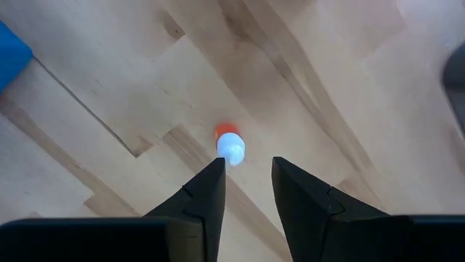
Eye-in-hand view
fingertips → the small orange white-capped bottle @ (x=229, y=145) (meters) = 0.046
